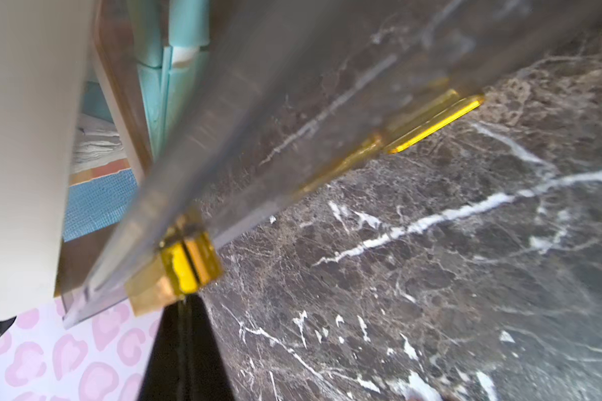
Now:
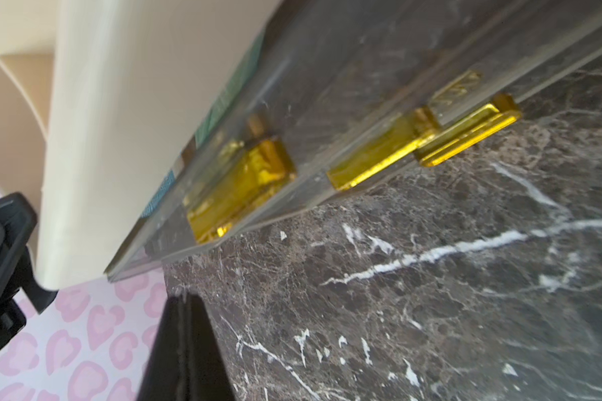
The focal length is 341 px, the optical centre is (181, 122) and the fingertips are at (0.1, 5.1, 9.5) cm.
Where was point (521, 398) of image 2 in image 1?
[520, 364]
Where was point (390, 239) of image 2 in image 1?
[376, 213]
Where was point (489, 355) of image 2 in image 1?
[485, 324]
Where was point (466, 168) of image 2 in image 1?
[446, 131]
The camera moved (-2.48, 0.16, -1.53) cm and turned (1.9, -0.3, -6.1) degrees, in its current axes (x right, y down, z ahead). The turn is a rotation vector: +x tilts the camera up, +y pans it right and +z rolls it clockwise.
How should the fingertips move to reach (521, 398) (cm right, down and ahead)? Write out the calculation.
In image 1: (520, 364)
Lens distortion: small, but non-square pixels can throw off triangulation
Depth ≈ 21.1 cm
Right of the camera ≈ 21.2 cm
Down from the camera ≈ 16.0 cm
From the fingertips = (right, down, depth) - fingertips = (21.2, 16.0, 21.1) - (0.1, 5.1, 9.5) = (21.1, 10.9, 11.6) cm
Between the fingers? no
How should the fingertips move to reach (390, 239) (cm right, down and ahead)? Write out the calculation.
In image 1: (376, 213)
Lens distortion: small
Without the rotation = (376, 213) rotated by (-1.9, 0.3, 6.1) degrees = (369, 246)
Disparity in x = 369 - 390 = -21 px
Pixels from centre = 369 - 181 = 188 px
Depth = (focal length · move right - pixels from centre · move ahead) / disparity = (341 · (-2.48) - 188 · (-1.53)) / (-21) = (-845.68 - (-287.64)) / (-21) = -558.04 / (-21) = 26.6 cm
Right of the camera ≈ 16.4 cm
Down from the camera ≈ 8.5 cm
From the fingertips = (right, down, depth) - fingertips = (16.4, 8.5, 26.6) - (0.1, 5.1, 9.5) = (16.3, 3.4, 17.1) cm
Between the fingers? no
